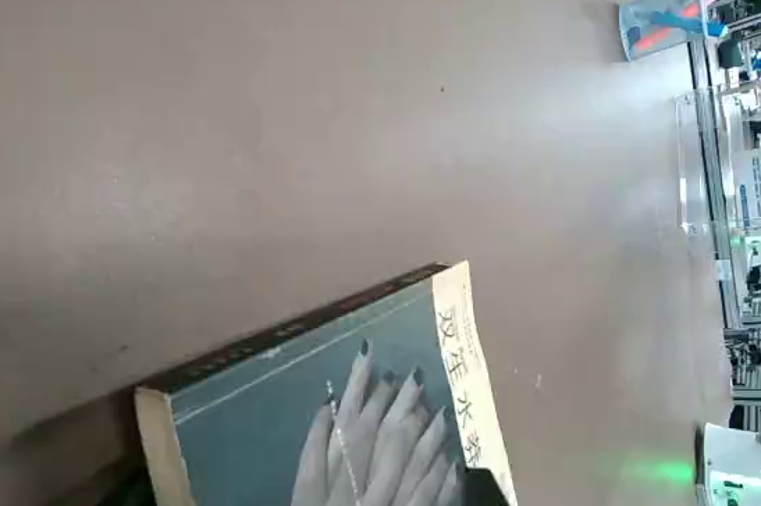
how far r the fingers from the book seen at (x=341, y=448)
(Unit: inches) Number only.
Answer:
1.3
